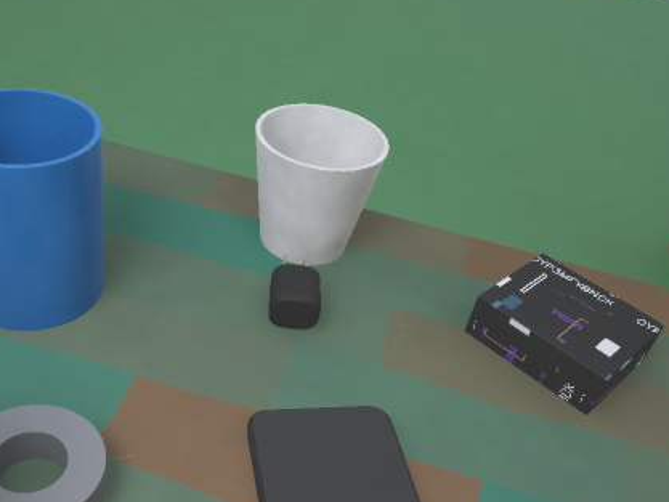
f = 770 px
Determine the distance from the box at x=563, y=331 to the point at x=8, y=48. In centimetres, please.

258.3 cm

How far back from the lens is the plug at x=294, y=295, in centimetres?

42.4 cm

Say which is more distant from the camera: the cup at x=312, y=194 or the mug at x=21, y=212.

the cup

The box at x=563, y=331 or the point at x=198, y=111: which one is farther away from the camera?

the point at x=198, y=111

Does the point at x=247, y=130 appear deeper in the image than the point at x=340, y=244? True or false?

true

